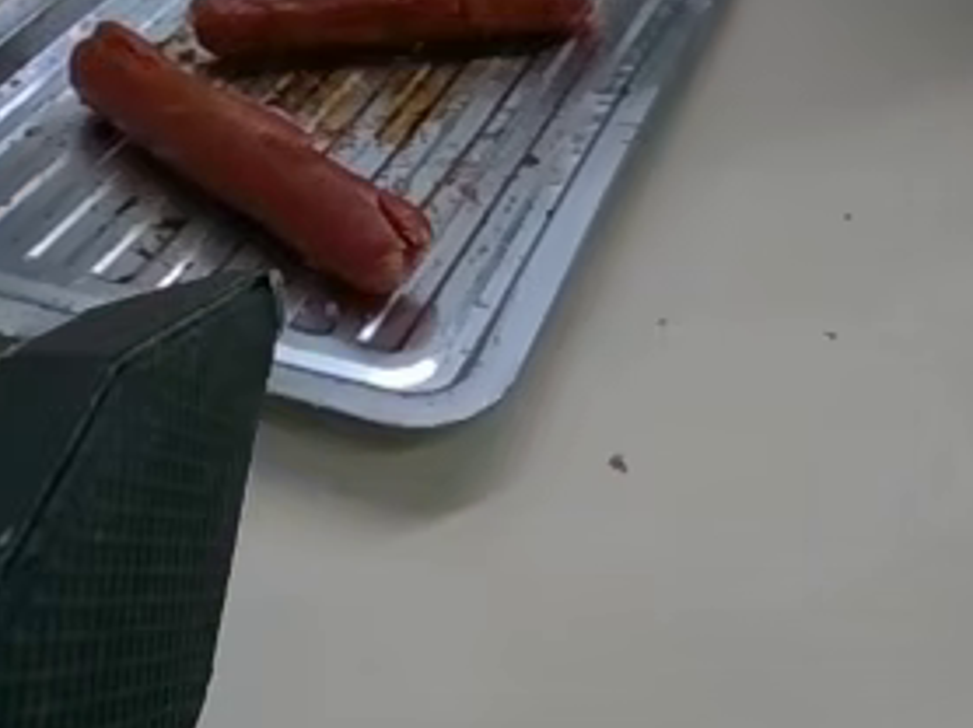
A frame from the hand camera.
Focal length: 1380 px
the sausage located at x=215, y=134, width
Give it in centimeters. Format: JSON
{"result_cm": 1.8}
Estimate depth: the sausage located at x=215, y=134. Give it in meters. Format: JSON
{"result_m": 0.252}
